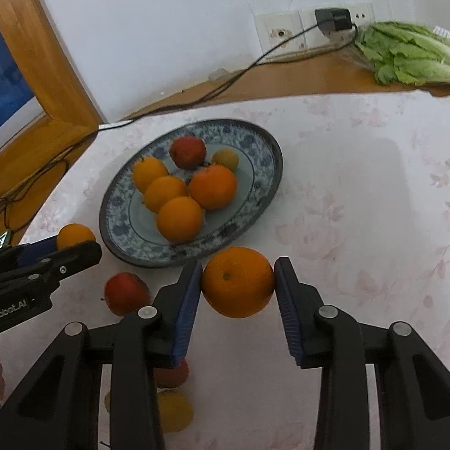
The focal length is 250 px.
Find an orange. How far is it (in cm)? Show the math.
Pixel: (238, 283)
Edges: (207, 301), (270, 263)
Apparent size = √((270 - 207)² + (301 - 263)²) = 74 px
True size ≈ 3.4 cm
Depth = focal length × true size / apparent size = 250 × 3.4 / 74 = 11.5 cm
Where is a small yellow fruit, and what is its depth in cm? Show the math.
Pixel: (226, 156)
Edges: (214, 153), (238, 162)
Apparent size = √((238 - 214)² + (162 - 153)²) = 26 px
True size ≈ 2.1 cm
Depth = focal length × true size / apparent size = 250 × 2.1 / 26 = 20.2 cm
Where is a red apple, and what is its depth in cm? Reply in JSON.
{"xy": [126, 293], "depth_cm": 14.2}
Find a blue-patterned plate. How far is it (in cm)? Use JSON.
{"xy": [128, 230], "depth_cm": 20.5}
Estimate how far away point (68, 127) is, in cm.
38.8
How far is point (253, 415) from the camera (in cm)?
10.0
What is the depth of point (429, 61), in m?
0.236
